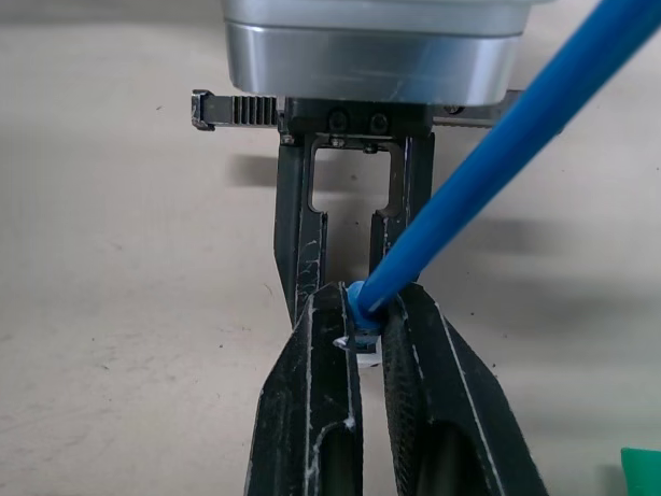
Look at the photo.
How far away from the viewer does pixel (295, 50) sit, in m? Pixel (295, 50) sits about 0.073 meters away.
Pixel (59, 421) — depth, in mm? 137 millimeters, roughly.
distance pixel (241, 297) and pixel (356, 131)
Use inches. It's about 2.9 inches.
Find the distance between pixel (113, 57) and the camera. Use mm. It's 182 millimeters away.
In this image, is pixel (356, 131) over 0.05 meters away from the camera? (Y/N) Y
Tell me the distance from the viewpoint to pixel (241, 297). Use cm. About 15.4 centimeters.
